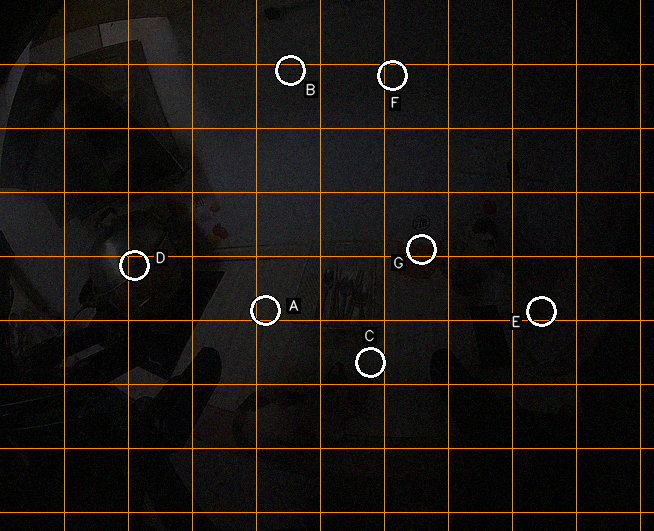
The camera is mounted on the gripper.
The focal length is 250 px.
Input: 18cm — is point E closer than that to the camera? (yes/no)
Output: no
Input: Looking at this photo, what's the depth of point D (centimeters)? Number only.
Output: 49.0
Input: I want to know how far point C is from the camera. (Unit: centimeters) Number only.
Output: 49.0
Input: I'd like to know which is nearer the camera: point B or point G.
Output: point B
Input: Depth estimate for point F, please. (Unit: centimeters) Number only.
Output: 36.4
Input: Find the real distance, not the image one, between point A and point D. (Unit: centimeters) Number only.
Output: 36.8
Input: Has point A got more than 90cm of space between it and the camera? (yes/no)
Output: no
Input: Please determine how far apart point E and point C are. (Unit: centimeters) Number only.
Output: 36.6
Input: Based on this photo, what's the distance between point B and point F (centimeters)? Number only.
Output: 20.7
